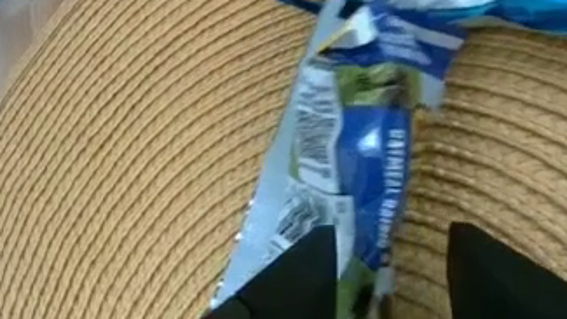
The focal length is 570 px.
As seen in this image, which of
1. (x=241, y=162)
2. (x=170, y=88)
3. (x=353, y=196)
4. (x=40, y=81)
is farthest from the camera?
(x=40, y=81)

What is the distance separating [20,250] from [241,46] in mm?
102

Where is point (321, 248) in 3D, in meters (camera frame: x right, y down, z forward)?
(0.007, 0.015, 0.093)

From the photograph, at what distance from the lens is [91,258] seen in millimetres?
177

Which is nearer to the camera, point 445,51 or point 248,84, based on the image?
point 445,51

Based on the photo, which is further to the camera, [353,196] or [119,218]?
[119,218]

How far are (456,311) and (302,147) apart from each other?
0.152 feet

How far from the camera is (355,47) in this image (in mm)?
117

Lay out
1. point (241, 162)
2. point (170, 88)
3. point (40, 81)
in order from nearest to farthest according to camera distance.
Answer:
point (241, 162)
point (170, 88)
point (40, 81)

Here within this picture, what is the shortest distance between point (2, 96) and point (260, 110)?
0.123 m

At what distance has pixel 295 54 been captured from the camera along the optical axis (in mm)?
156

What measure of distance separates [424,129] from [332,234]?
43mm

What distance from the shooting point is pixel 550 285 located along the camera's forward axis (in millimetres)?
74

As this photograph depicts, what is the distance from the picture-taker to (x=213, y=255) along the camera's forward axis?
0.502ft

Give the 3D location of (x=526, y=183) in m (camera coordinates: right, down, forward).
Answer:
(0.051, 0.005, 0.113)

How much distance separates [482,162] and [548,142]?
0.047 feet

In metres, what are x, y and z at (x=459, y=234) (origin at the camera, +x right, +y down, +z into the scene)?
(0.031, 0.013, 0.097)

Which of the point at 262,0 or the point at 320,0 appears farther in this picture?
the point at 262,0

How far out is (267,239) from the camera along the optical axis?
0.130m

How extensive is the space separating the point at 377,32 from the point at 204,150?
0.225 ft

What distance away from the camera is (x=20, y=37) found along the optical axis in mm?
239

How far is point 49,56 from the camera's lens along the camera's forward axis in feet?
0.715

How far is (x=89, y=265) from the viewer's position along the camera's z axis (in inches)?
6.95
